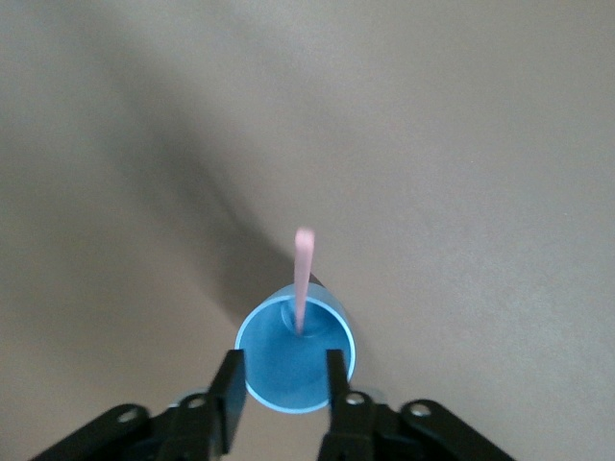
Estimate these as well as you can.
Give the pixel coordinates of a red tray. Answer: not in this picture
Does this frame include the cup? Answer: yes
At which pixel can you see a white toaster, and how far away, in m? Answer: not in frame
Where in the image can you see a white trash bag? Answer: no white trash bag in view
how far away is the spot at pixel (x=475, y=40) from the spot at pixel (x=506, y=387)
No need to be exact. Answer: approximately 0.30 metres
